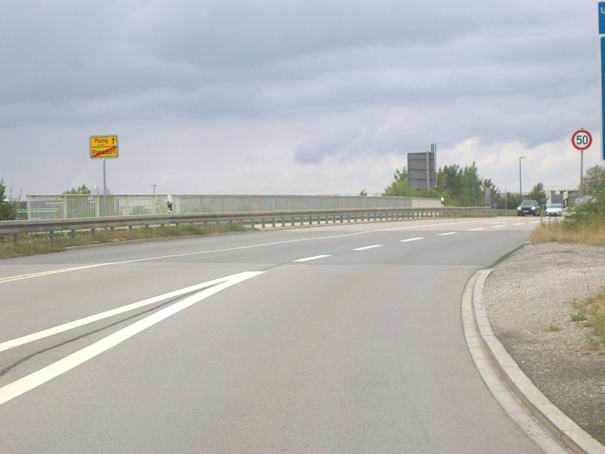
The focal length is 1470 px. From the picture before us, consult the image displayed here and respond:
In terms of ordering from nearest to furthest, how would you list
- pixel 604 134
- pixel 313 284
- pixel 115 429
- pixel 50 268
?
pixel 115 429 < pixel 313 284 < pixel 50 268 < pixel 604 134

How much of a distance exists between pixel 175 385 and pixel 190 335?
4.22 m

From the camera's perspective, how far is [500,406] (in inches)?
443

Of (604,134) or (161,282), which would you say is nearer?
(161,282)

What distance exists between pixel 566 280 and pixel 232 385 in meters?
12.1

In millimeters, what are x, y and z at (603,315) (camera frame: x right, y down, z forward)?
(3509, 1023, 17205)

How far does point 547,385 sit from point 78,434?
161 inches

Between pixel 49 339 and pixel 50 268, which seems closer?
pixel 49 339

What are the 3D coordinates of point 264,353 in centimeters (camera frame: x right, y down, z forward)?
(-39, 127, 1485)

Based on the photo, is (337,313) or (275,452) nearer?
(275,452)

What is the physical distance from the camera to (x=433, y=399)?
38.2 feet

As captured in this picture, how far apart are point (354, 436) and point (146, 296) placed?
12748mm

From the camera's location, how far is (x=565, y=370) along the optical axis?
1293 cm

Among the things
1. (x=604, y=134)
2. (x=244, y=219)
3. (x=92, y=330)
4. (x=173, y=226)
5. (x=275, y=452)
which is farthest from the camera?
(x=244, y=219)

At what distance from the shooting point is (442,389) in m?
12.2

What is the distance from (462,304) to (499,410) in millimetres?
9746

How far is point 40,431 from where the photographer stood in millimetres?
9885

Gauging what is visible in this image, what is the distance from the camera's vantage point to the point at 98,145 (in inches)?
1658

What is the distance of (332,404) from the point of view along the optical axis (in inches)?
445

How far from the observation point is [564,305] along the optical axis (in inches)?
759

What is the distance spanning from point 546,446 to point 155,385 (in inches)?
164

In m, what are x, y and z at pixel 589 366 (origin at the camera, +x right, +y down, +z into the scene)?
(2.54, 1.22, 13.06)

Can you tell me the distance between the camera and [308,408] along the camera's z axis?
11.1 meters
